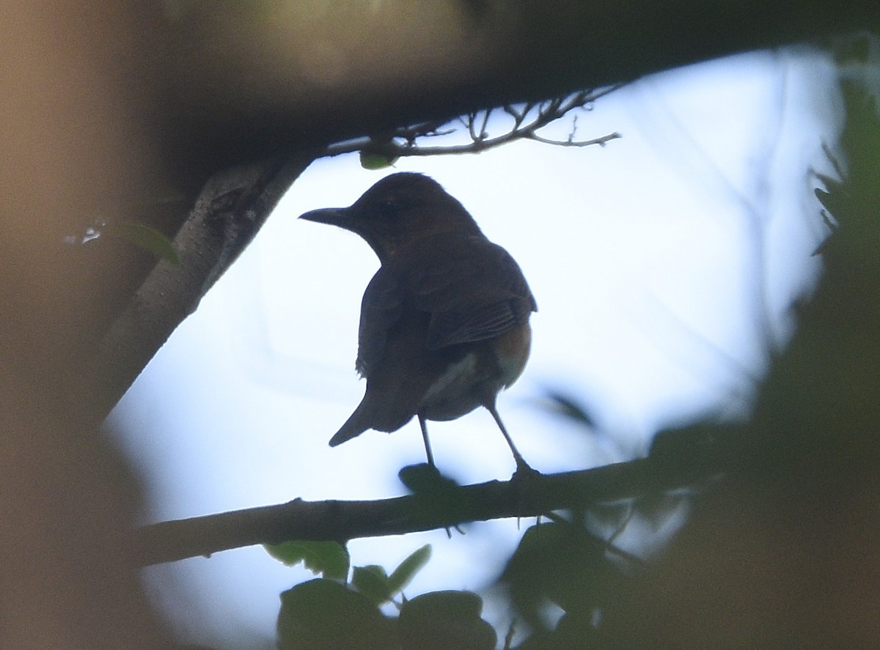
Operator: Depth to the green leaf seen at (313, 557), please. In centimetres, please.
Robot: About 88.8cm.
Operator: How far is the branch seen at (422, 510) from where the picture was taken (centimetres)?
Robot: Its depth is about 72.3cm.
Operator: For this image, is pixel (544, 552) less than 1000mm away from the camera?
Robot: yep
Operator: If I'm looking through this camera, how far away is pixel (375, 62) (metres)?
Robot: The camera is 0.770m from pixel (375, 62).
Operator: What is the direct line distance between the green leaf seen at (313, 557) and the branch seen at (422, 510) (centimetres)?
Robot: The distance is about 18.3cm.
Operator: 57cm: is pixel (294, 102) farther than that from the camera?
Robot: yep
